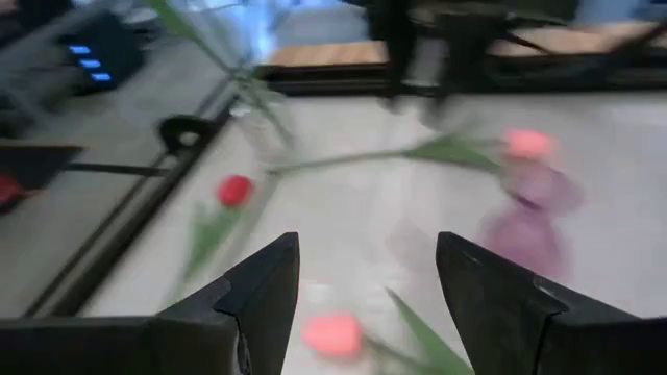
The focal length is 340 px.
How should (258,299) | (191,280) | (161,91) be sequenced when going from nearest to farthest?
1. (258,299)
2. (191,280)
3. (161,91)

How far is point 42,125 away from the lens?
8.938 ft

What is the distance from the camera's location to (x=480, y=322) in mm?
79

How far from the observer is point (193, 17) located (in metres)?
0.313

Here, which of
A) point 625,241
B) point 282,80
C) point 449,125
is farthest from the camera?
point 282,80

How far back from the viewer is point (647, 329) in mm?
41

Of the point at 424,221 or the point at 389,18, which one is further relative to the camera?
the point at 424,221

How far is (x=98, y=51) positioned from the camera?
2803mm

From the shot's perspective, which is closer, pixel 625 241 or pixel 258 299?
pixel 258 299

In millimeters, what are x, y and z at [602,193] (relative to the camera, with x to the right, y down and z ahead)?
(251, 2, 315)

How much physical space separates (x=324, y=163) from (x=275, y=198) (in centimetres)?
7.7

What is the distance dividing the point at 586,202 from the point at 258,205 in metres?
0.340

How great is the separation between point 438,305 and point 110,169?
2370 mm

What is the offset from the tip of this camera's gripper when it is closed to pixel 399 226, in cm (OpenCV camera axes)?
(5.3, 1.7, 23.3)

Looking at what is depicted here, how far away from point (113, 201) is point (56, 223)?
1.043ft

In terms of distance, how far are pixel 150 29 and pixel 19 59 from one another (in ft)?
4.407

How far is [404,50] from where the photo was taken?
26.6 cm

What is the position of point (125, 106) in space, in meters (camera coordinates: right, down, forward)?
(-1.695, -0.674, 2.683)

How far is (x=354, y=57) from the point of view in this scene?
590 millimetres

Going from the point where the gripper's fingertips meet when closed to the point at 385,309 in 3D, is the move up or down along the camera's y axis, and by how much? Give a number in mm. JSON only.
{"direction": "down", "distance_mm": 83}

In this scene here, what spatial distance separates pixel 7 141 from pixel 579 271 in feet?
12.409

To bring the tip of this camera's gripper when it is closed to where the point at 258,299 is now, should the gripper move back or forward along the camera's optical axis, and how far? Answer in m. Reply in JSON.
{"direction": "back", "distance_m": 0.042}

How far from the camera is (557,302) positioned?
2.43 inches

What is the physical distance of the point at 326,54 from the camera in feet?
2.044

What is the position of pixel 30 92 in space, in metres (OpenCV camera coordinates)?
(-2.555, -0.823, 2.789)

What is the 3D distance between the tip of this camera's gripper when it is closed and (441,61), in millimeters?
172

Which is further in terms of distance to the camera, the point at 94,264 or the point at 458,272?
the point at 94,264
